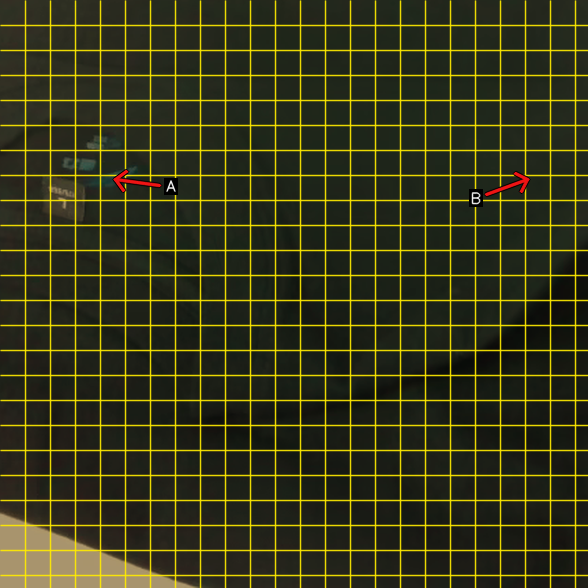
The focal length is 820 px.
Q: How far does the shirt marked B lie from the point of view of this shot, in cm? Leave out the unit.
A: 25.2
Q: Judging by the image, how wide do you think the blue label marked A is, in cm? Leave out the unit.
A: 2.1
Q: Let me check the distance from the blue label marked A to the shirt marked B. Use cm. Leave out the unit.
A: 15.1
